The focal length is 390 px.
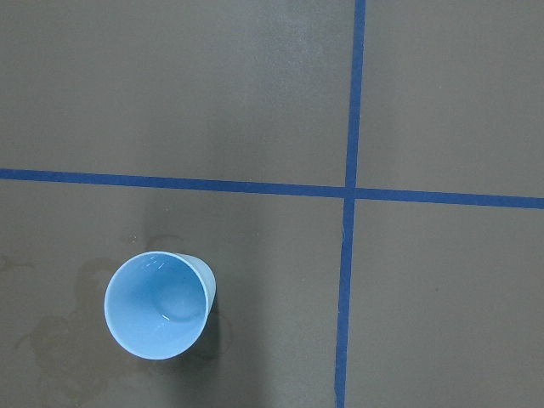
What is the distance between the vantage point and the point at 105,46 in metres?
0.376

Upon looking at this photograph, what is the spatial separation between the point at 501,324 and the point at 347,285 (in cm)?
14.2

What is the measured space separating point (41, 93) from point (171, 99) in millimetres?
127

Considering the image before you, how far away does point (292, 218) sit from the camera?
36.3 centimetres

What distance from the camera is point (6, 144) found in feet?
1.233

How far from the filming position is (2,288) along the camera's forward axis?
14.62 inches

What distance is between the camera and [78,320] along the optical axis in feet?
1.208

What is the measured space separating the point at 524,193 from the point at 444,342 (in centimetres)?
15.4

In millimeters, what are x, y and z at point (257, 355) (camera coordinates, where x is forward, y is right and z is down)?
(360, -13, 141)

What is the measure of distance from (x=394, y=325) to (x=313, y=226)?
116 mm

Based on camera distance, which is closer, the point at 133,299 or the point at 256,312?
the point at 133,299

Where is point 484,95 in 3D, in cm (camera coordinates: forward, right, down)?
(36.0, 19.5, -9.8)

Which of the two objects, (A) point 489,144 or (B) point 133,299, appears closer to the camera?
(B) point 133,299

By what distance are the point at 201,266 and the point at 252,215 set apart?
0.222 ft

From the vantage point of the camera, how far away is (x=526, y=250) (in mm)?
354

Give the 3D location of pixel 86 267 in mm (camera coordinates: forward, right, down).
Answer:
(369, -175, 61)

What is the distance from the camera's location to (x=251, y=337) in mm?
361

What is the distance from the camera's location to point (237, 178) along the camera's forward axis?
1.202ft

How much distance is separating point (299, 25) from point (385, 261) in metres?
0.234

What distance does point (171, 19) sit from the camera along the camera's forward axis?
14.74 inches

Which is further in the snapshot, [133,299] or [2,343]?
[2,343]
